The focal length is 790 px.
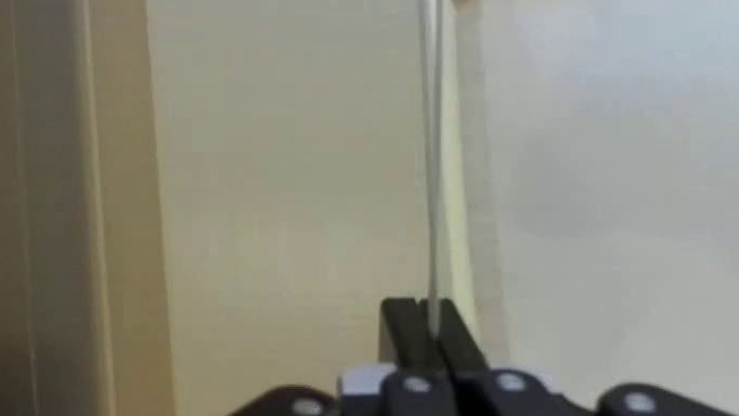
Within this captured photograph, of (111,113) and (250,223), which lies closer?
(250,223)

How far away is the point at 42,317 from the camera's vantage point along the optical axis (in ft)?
1.429

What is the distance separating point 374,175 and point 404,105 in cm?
2.6

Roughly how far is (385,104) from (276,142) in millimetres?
49

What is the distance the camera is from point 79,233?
1.347 feet

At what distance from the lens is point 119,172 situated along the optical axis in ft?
1.266

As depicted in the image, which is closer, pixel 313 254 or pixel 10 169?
pixel 313 254

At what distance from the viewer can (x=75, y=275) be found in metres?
0.411

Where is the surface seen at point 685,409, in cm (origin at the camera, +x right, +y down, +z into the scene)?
(4.7, 3.0, 12.3)

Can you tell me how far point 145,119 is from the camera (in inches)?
14.53

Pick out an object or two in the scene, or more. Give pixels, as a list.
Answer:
- white cord (435, 130)

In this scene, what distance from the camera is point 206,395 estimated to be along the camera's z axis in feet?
1.028

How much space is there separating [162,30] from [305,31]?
0.257 ft

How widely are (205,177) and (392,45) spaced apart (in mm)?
97

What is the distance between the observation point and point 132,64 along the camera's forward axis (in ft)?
1.243

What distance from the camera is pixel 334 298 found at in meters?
0.282

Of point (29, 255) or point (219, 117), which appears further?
point (29, 255)

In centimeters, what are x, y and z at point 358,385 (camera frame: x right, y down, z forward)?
(-0.2, 3.1, 13.6)
